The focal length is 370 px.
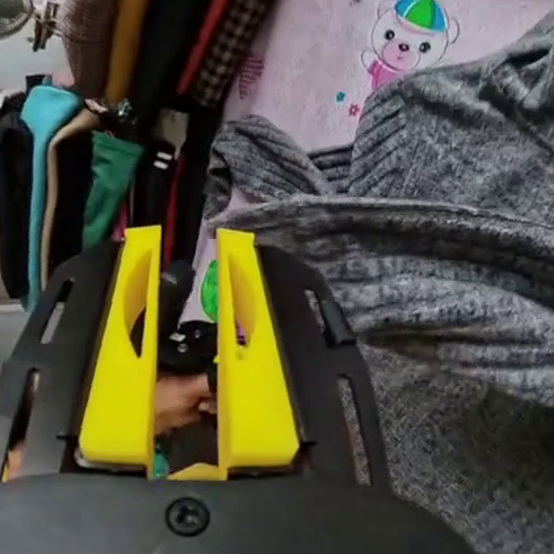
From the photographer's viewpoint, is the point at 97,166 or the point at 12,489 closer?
the point at 12,489

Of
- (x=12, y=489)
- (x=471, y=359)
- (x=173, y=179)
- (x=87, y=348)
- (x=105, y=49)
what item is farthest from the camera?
(x=173, y=179)

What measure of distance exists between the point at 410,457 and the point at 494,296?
17.2 cm

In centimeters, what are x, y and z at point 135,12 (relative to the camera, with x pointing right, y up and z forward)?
(-19.7, 40.7, 44.0)

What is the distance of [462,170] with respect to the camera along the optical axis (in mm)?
309

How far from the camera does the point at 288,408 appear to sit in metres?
0.073

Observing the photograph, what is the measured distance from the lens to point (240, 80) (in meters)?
0.589

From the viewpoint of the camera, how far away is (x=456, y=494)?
305 mm

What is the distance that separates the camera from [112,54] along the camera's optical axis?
0.492 m

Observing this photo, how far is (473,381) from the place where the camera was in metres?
0.302

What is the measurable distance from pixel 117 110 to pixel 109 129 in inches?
1.69

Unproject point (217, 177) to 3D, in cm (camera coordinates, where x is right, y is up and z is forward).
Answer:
(-9.2, 15.7, 56.3)

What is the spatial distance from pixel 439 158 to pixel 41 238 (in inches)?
23.56

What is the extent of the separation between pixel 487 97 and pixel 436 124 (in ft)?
0.192

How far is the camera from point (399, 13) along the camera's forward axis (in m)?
0.343

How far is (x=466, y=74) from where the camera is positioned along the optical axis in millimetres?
287

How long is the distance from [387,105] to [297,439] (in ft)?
1.188

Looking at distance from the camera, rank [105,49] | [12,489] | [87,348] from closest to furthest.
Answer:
[12,489] → [87,348] → [105,49]

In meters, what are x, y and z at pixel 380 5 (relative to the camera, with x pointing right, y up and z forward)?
(0.141, 0.306, 0.359)

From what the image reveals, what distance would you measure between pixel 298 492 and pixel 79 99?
2.295 ft

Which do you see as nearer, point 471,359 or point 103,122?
point 471,359

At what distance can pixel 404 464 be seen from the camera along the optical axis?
348 millimetres

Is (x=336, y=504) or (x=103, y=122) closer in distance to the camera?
(x=336, y=504)
